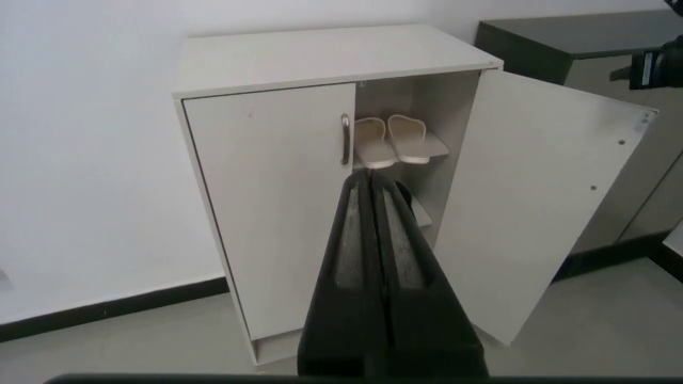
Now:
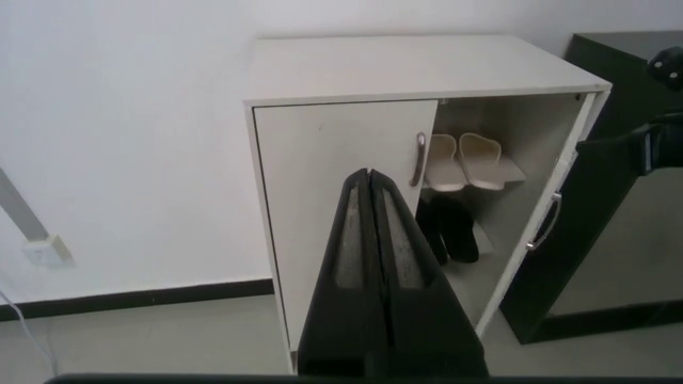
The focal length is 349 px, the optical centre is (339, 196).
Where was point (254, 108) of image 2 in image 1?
[183, 100]
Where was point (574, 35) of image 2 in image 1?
[480, 22]
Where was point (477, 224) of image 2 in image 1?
[415, 199]
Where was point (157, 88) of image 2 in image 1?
[85, 92]
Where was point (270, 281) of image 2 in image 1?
[223, 279]
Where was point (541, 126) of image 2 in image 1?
[455, 103]
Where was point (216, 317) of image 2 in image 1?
[174, 321]
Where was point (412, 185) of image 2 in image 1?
[343, 163]
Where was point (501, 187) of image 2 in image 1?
[427, 160]
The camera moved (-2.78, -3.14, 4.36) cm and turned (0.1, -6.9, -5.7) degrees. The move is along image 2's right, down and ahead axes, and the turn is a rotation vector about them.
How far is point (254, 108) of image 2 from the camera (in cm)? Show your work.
In image 1: (183, 100)
Lens distortion: small
With the camera's turn undone = (183, 100) rotated by (-0.1, 6.9, 5.7) degrees = (241, 92)
Disparity in y = 92 − 108 = -16 px
Pixels from centre = 92 − 196 = -104 px
Depth = (focal length × move down − pixels from centre × move ahead) ÷ disparity = (349 × (-3.14) − (-104) × 4.36) ÷ (-16) = (-1095.86 − (-453.44)) ÷ (-16) = -642.42 ÷ (-16) = 40.2 cm
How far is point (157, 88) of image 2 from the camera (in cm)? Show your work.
In image 1: (85, 92)
Lens distortion: small
With the camera's turn undone = (85, 92) rotated by (-0.1, 6.9, 5.7) degrees = (155, 79)
Disparity in y = 79 − 88 = -9 px, too small to triangulate
Depth by eye ≈ 65.0 cm
